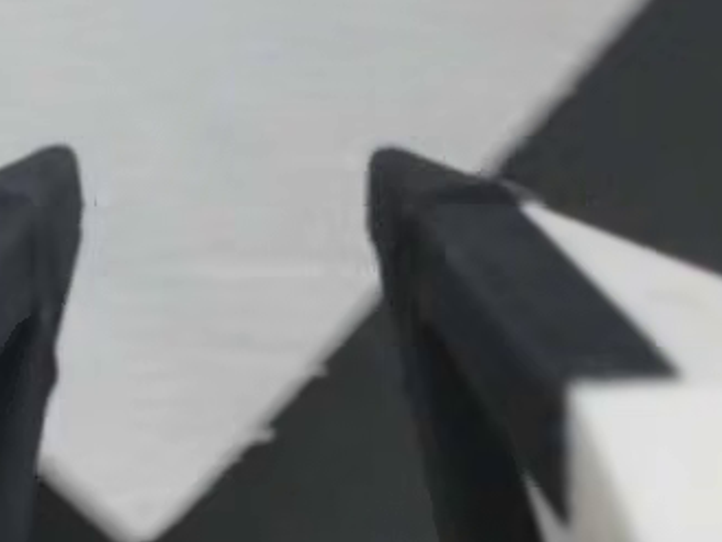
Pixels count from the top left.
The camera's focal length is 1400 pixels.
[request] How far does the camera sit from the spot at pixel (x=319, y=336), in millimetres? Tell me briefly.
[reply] Depth: 318 millimeters.
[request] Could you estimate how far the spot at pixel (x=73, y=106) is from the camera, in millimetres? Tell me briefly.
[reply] 302 millimeters from the camera.
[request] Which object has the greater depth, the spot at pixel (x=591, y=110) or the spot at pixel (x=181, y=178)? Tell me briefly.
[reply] Looks like the spot at pixel (x=591, y=110).
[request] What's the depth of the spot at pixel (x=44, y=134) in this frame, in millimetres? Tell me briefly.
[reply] 299 millimeters.
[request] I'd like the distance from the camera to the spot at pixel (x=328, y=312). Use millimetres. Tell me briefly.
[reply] Roughly 319 millimeters from the viewpoint.
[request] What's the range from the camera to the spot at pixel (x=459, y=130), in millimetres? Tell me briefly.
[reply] Approximately 335 millimeters.
